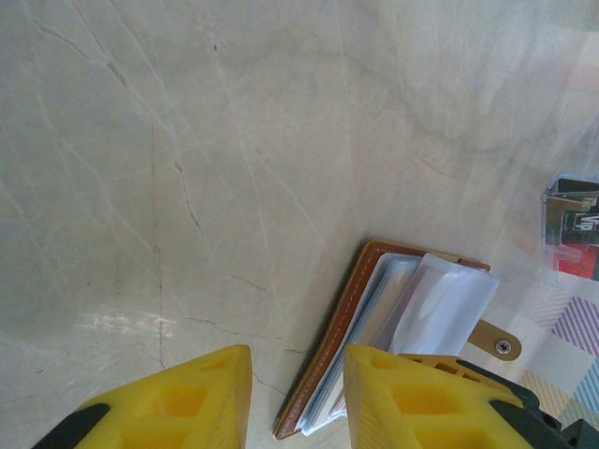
Please say if the holder at (342, 327) is on the left or right of the tool.
A) right
B) left
Answer:
A
How far forward along the gripper's pointing direction does the holder at (342, 327) sit relative to the gripper's fingertips?
A) 53 mm
B) 29 mm
Answer:
A
